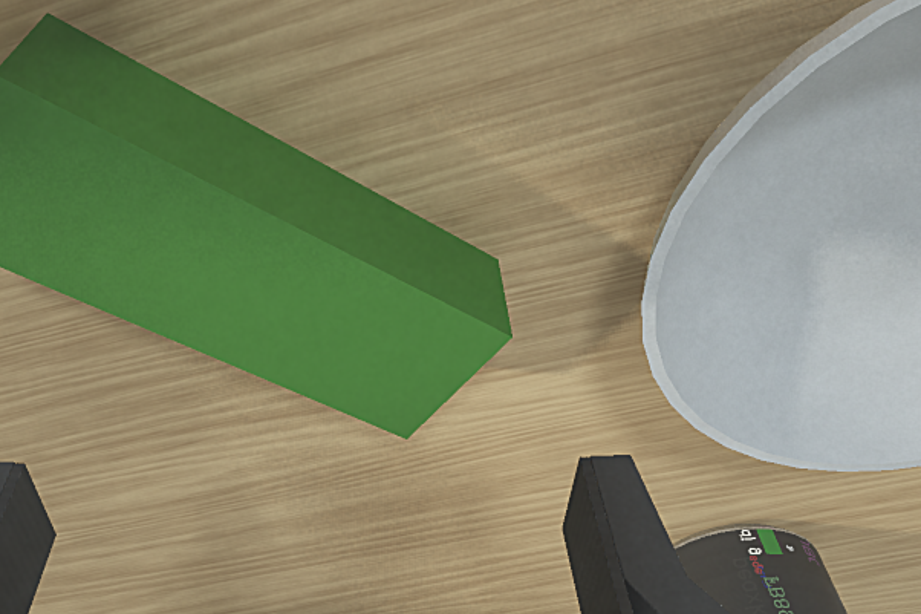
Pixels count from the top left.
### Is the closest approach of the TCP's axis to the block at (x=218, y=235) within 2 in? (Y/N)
Y

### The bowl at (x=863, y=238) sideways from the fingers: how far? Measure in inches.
5.4 in right

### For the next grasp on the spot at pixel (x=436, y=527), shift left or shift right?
Right

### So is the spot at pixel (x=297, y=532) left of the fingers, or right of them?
Left

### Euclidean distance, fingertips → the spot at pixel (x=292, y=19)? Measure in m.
0.106 m

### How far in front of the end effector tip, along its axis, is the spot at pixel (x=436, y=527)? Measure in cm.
10.3 cm

